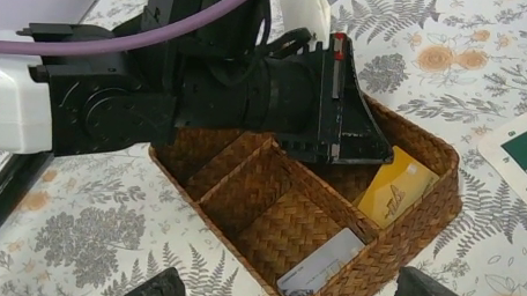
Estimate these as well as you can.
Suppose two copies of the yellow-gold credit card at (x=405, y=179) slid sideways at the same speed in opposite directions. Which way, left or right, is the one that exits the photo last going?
left
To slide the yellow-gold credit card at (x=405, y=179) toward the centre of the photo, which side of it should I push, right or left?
right
